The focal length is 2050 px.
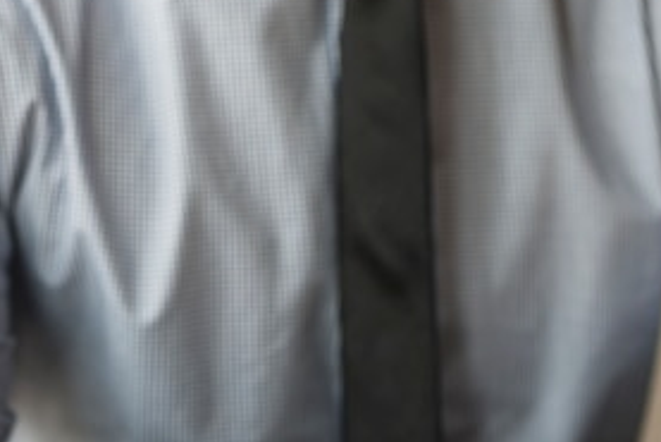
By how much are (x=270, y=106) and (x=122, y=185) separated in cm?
12

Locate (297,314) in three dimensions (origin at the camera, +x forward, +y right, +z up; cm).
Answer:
(146, -2, -7)

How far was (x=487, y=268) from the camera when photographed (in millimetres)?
1514

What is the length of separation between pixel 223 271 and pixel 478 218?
20 centimetres

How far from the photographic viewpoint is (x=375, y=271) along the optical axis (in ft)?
4.65

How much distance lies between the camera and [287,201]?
1.46 meters

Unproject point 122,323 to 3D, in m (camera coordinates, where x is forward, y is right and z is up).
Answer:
(1.43, -0.14, -0.07)

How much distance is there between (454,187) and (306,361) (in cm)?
17

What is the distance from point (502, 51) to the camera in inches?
59.9

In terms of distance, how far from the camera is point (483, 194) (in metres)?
1.51

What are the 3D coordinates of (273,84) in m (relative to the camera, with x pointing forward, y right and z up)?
(1.46, -0.04, 0.10)

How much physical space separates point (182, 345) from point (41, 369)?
0.11 metres

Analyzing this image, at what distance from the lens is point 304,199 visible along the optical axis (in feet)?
4.79

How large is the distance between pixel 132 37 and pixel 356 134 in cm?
17

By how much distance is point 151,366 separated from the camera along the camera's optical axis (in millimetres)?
1441

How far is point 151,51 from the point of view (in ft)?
4.75

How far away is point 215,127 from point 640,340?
1.23ft

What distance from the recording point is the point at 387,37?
1.44m
